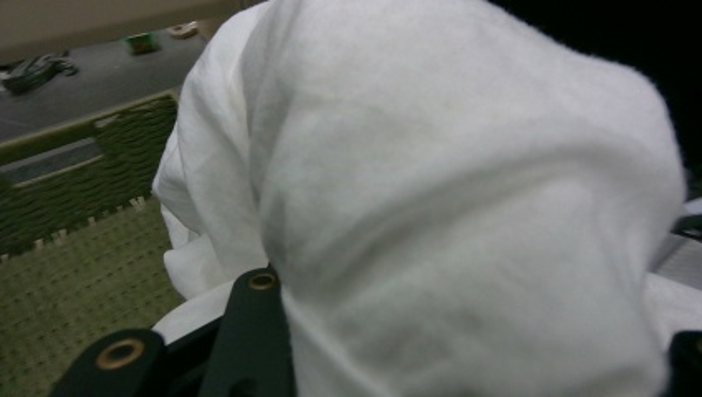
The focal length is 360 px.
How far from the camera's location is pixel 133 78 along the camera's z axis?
176.2cm

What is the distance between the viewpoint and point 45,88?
5.369 ft

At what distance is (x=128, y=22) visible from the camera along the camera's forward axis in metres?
1.310

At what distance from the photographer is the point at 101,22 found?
1258mm

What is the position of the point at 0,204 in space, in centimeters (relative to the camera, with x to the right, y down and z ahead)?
(-33.2, 0.5, 33.9)

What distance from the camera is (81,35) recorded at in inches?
49.06

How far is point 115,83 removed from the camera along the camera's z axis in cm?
171.9

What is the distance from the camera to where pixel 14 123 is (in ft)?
4.826

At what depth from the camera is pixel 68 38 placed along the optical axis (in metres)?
1.225

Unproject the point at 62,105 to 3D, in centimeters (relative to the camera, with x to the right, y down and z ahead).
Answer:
(-128.1, -41.6, 157.8)

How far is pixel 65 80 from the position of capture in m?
1.694
